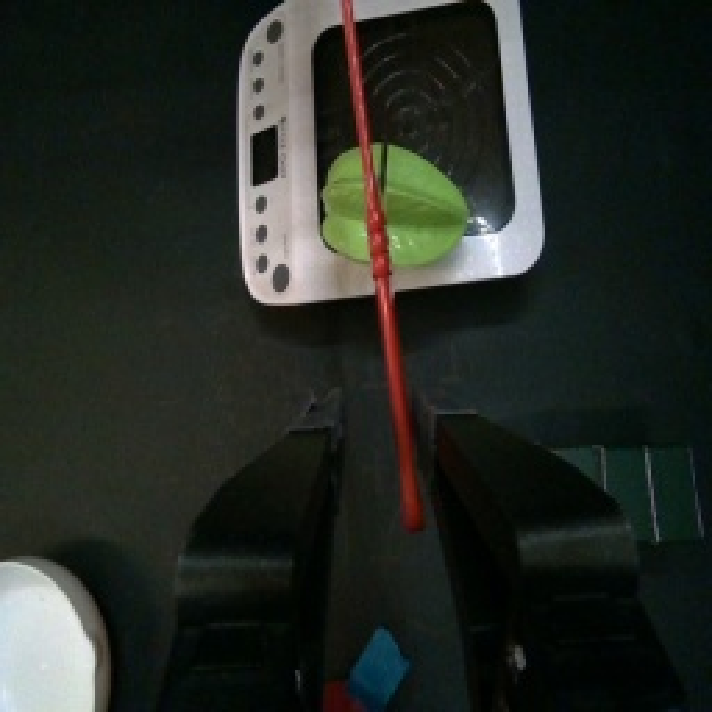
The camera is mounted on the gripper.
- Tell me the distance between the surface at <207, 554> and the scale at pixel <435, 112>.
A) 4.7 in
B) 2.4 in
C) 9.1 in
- C
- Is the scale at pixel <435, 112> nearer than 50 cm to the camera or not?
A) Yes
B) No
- A
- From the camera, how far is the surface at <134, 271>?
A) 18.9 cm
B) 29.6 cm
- B
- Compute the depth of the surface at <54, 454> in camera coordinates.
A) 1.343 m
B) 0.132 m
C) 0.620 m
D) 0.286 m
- D
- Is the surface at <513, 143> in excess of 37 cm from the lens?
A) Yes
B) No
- B
